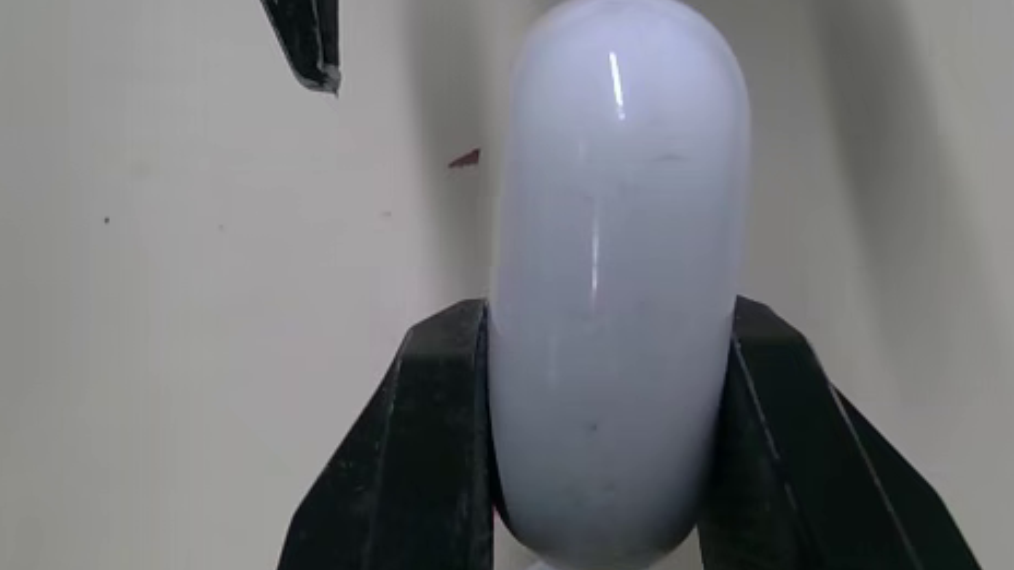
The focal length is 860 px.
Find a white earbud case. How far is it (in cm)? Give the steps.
Location: (619, 276)
Edges: (497, 272), (734, 294)
Size in the image = √((734 - 497)² + (294 - 272)²) = 238 px
True size ≈ 2.0 cm
Distance from the camera = focal length · true size / size in the image = 860 · 2.0 / 238 = 7.2 cm
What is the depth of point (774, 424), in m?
0.07
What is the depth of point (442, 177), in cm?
16.3
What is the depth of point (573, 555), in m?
0.07
